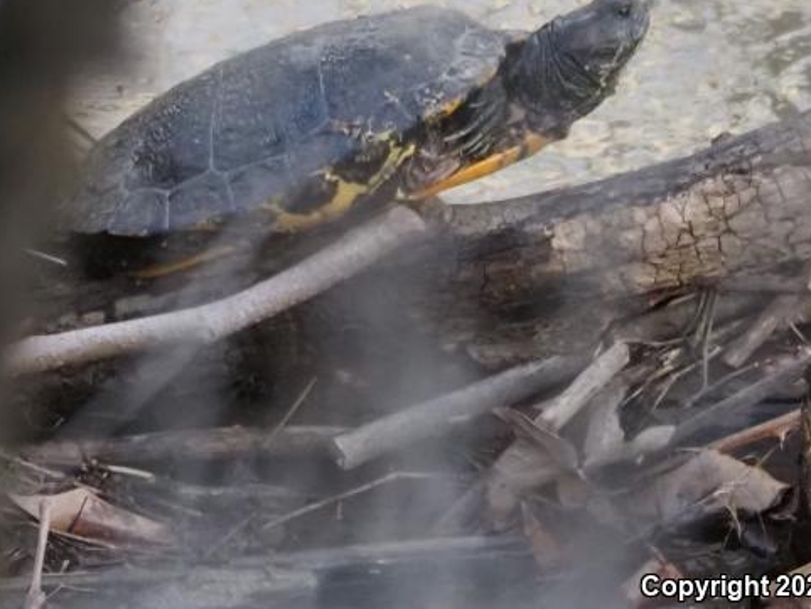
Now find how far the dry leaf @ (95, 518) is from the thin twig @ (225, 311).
3.9 in

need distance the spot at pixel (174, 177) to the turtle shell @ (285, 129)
2.1 in

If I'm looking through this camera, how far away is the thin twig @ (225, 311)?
38.3 in

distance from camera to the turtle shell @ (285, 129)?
43.6 in

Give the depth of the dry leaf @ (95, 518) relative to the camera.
39.0 in

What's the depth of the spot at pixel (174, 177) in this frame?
43.7 in

